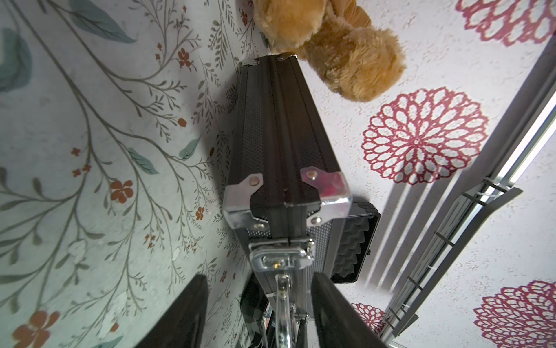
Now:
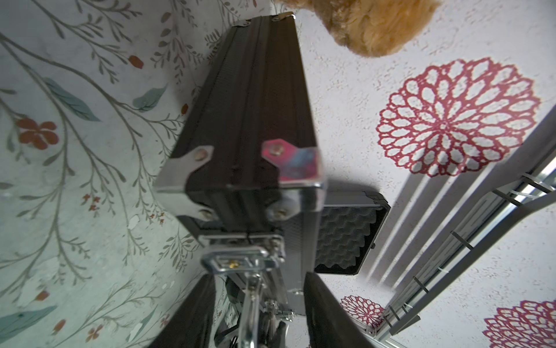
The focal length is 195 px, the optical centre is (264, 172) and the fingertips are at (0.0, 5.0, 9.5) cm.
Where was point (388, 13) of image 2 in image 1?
[370, 74]
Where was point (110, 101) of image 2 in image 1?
[165, 156]
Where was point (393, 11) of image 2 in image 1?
[374, 73]
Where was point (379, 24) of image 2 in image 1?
[364, 81]
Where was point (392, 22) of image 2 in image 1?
[373, 80]
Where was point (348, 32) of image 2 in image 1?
[340, 85]
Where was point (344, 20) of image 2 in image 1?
[337, 77]
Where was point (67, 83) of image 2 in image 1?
[140, 148]
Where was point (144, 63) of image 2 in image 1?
[187, 122]
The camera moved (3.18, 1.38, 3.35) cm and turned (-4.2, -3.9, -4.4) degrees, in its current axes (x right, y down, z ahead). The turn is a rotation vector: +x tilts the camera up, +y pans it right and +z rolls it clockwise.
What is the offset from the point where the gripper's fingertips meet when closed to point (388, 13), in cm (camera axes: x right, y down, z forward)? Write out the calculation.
Same point in image 1: (370, 74)
Lens distortion: small
With the camera's turn undone = (370, 74) rotated by (4.2, 3.9, 4.4) degrees = (401, 60)
Disparity in y = 60 - 13 = 47 px
Pixels from centre = 60 - 172 = -112 px
Depth = (focal length · move down - pixels from centre · move ahead) / disparity = (195 · 1.38 - (-112) · 3.35) / 47 = (269.1 - (-375.2)) / 47 = 644.3 / 47 = 13.7 cm
Right of the camera ≈ 8.8 cm
Down from the camera ≈ -10.5 cm
From the fingertips = (right, down, depth) - fingertips = (8.8, -10.5, 13.7) - (0.0, 5.0, 9.5) = (8.8, -15.5, 4.2) cm
Between the fingers? no
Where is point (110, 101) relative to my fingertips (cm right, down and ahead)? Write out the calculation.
Same point in image 1: (165, 156)
Lens distortion: small
With the camera's turn undone = (165, 156) rotated by (4.2, 3.9, 4.4) degrees = (182, 135)
Disparity in x = 182 - 110 = 72 px
Pixels from centre = 182 - 264 = -82 px
Depth = (focal length · move right - pixels from centre · move ahead) / disparity = (195 · 3.18 - (-82) · 3.35) / 72 = (620.1 - (-274.7)) / 72 = 894.8 / 72 = 12.4 cm
Right of the camera ≈ -9.8 cm
Down from the camera ≈ -4.3 cm
From the fingertips = (right, down, depth) - fingertips = (-9.8, -4.3, 12.4) - (0.0, 5.0, 9.5) = (-9.8, -9.3, 2.9) cm
Between the fingers? no
